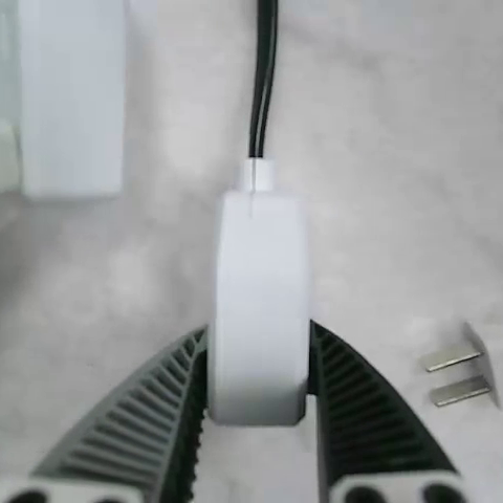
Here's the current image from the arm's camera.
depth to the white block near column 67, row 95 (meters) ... 0.093
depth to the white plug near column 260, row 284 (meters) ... 0.102
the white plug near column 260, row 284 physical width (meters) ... 0.021
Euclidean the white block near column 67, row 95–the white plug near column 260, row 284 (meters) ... 0.054
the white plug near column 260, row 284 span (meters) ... 0.058
